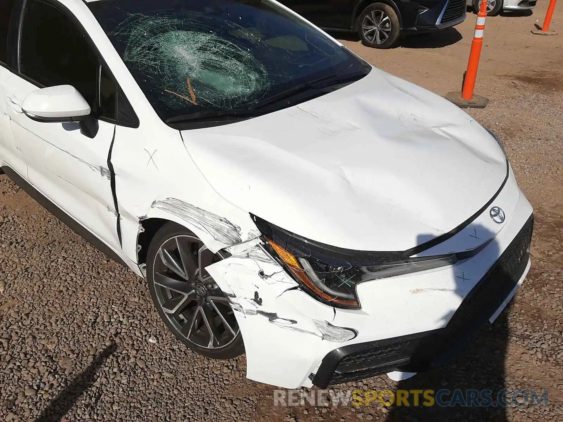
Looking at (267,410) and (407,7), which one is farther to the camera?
(407,7)

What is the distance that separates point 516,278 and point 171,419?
1767 mm

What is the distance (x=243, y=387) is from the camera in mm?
2383

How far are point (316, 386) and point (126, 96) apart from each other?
160 cm

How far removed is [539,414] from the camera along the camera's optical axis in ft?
7.25

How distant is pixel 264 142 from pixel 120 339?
137 centimetres

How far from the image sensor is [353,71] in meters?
3.03

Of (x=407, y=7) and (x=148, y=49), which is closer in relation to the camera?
(x=148, y=49)

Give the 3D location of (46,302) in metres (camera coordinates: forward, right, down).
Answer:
(2.93, -1.42, 0.56)

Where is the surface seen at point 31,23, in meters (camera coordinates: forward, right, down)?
(2.89, -1.49, -1.12)

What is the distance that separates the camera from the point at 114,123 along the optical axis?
2.38 metres

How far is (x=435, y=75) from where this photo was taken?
6.74 meters

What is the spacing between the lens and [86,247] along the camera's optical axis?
3377 mm

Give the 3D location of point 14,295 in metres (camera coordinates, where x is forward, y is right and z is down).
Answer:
(2.99, -1.65, 0.52)

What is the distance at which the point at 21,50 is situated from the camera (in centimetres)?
293

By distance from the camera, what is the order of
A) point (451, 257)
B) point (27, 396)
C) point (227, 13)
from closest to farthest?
point (451, 257) → point (27, 396) → point (227, 13)

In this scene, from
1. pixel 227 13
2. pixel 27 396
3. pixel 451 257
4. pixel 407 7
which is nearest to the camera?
pixel 451 257

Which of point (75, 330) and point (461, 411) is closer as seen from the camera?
point (461, 411)

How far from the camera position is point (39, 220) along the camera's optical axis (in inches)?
145

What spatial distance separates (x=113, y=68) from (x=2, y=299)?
1632 millimetres

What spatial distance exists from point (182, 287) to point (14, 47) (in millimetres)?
1889

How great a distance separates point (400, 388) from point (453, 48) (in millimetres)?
7167

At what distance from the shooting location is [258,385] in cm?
239
